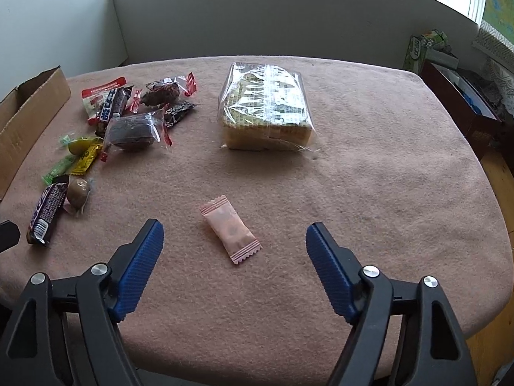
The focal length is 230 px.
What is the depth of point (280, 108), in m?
0.195
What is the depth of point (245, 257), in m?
0.140
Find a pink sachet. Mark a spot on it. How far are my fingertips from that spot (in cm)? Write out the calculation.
Where the fingertips would meet: at (234, 226), depth ≈ 12.9 cm
Pink sachet: at (230, 230), depth ≈ 15.0 cm
Ahead = object depth - fingertip depth = 15.0 - 12.9 = 2.1 cm
Right of the fingertips ≈ -0.3 cm
Down from the fingertips ≈ 0.8 cm
Distance = √(ahead² + right² + down²) = √(2.1² + (-0.3)² + 0.8²) = 2.3 cm
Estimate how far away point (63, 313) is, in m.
0.055
